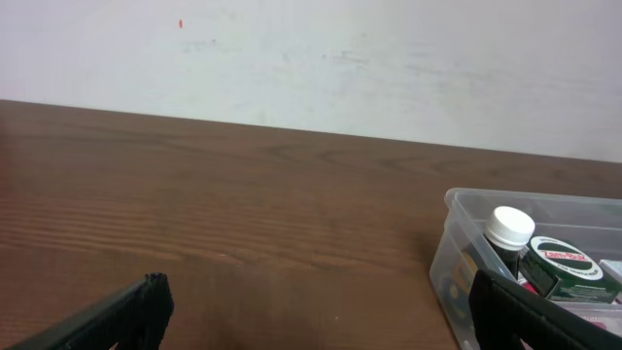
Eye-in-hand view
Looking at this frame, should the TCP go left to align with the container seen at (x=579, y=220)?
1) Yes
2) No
2
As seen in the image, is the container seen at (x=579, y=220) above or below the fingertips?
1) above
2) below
1
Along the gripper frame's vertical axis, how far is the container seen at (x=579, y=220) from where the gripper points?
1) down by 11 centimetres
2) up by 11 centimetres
1
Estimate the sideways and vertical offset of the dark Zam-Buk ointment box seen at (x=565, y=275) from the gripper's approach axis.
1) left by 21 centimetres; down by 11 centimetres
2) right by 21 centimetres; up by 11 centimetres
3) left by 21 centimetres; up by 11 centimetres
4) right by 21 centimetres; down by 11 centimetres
4
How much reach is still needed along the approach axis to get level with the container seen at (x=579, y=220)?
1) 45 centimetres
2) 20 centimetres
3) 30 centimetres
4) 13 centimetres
2
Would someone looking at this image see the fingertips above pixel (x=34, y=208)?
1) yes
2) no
2
